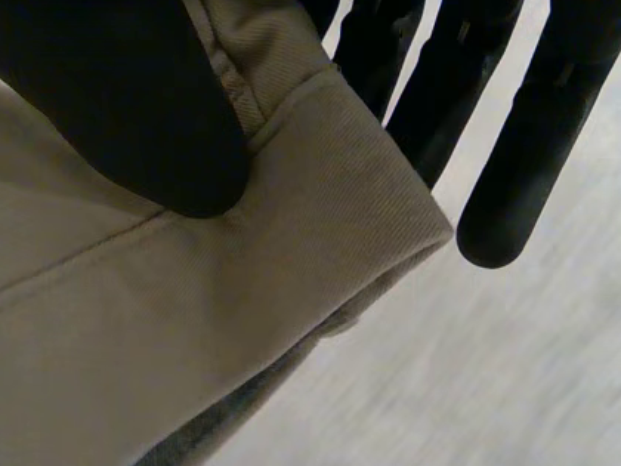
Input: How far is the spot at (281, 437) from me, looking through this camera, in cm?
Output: 58.6 centimetres from the camera.
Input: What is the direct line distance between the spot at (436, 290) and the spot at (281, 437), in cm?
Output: Just about 21.8 centimetres.
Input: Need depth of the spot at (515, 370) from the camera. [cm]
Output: The camera is 58.1 centimetres from the spot at (515, 370).
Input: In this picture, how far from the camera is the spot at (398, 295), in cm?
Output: Close to 60.1 centimetres.
